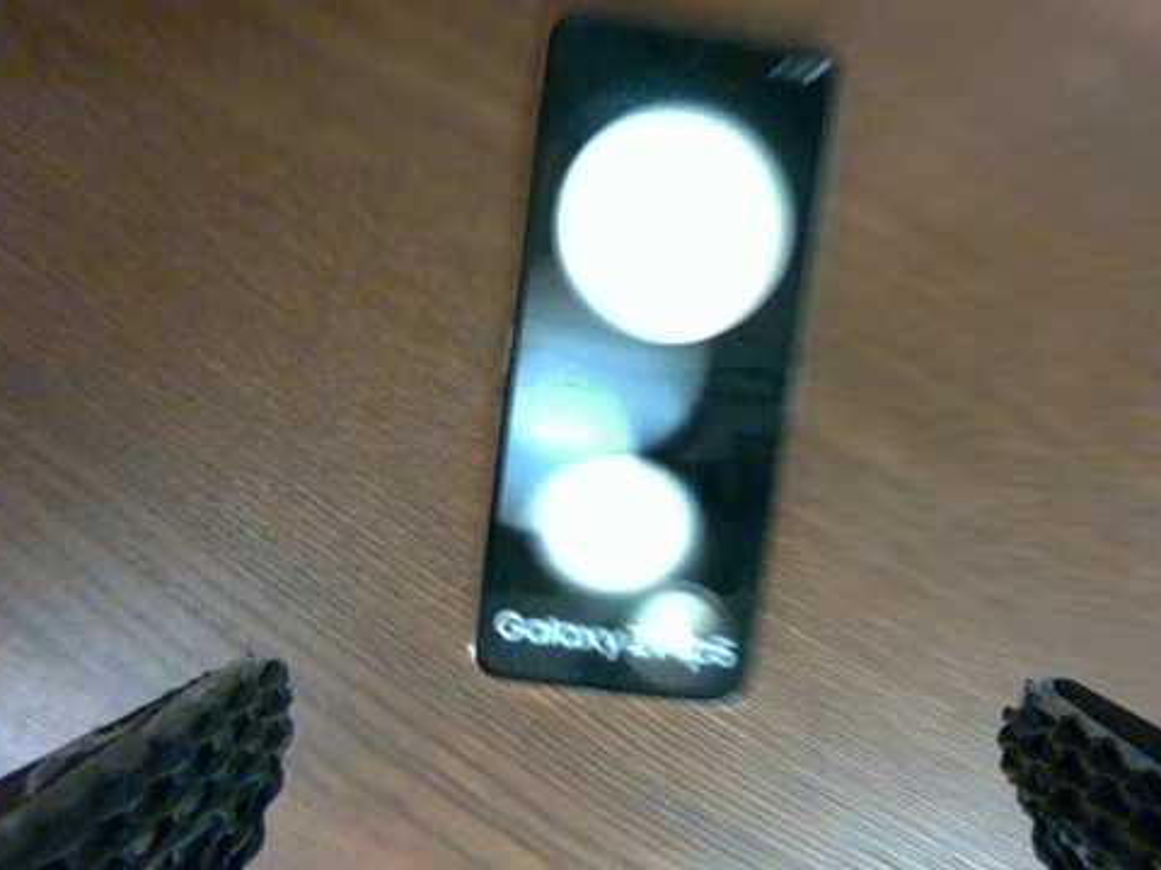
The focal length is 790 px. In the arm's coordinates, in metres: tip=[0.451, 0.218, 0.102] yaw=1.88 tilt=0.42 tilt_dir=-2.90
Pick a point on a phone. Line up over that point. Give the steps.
Phone: pixel (683, 112)
Going straight down, the gripper lands at: (648, 545)
Gap right in the image ≈ 0.007 m
Gap up in the image ≈ 0.112 m
Image right, in the arm's axes = (cos(yaw), sin(yaw)) = (cos(1.88), sin(1.88)) = (-0.304, 0.953)
Image up, in the arm's axes = (-sin(yaw), cos(yaw)) = (-0.953, -0.304)
Move = gap right × image right + gap up × image up = 0.007 × (-0.304, 0.953) + 0.112 × (-0.953, -0.304) = (-0.109, -0.027) m
Goal = tip + move = (0.451, 0.218) + (-0.109, -0.027) = (0.342, 0.191) m
Distance to move = √((-0.109)² + (-0.027)²) = 0.112 m
Already lined up (within 0.02 m)? 0.112 ≥ 0.02, so no
